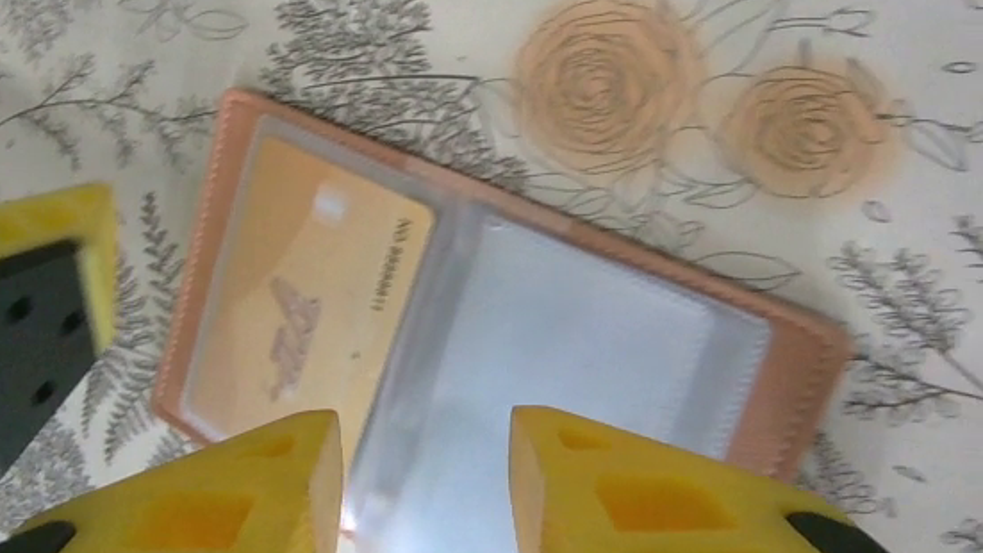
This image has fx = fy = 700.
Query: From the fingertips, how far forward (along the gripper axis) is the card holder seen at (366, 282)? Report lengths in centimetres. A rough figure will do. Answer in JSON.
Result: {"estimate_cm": 8}
